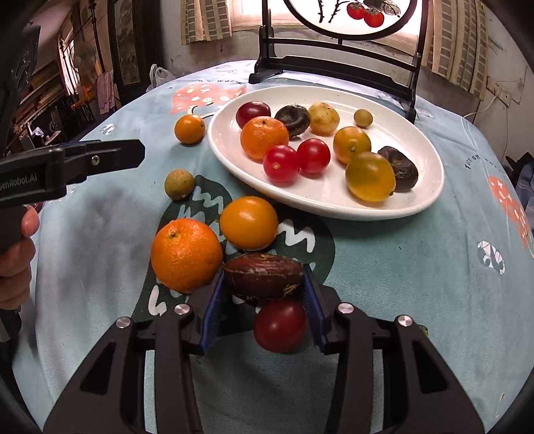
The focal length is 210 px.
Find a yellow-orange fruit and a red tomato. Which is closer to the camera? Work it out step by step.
Yellow-orange fruit: at (248, 222), depth ≈ 12.1 cm
Red tomato: at (280, 326), depth ≈ 8.8 cm
Compare the depths: 8.8 < 12.1
Closer to the camera: red tomato
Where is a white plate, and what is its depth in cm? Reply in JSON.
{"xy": [430, 186], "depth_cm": 13.9}
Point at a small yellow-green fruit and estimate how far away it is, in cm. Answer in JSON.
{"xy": [180, 184], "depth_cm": 16.0}
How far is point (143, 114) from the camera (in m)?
0.304
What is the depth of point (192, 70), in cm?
110.8
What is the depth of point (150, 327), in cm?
6.7
